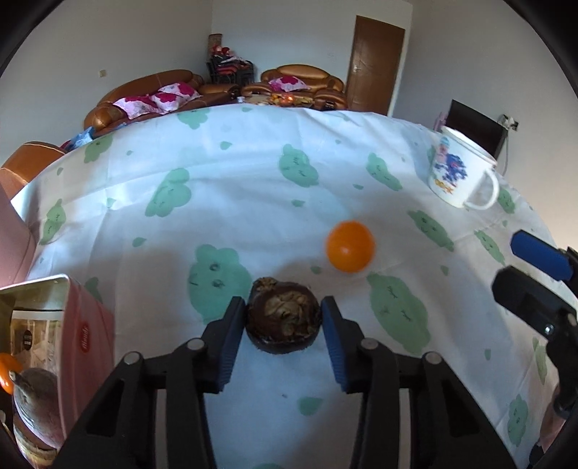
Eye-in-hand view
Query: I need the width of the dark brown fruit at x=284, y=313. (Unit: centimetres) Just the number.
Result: 3.9
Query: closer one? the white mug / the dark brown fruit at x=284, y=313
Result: dark brown fruit
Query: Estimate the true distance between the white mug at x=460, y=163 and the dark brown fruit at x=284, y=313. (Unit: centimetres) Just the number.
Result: 29.0
